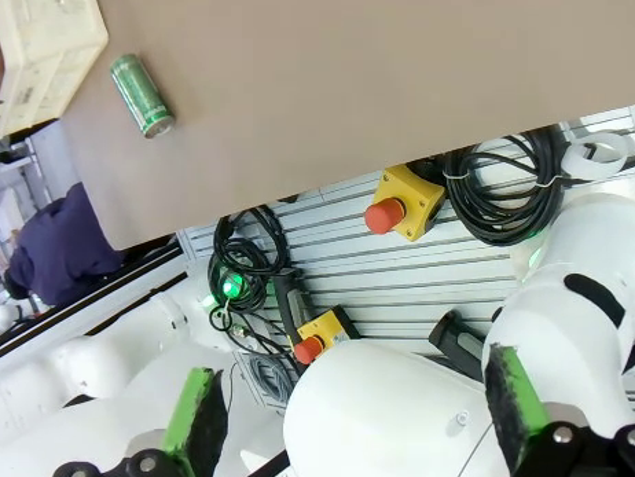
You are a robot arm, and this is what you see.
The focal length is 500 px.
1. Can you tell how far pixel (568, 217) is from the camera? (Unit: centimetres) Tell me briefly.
It's 47.2 centimeters away.
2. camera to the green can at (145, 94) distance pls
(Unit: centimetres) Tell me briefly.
Looks like 68.8 centimeters.
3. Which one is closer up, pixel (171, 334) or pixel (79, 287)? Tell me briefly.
Should be pixel (171, 334).
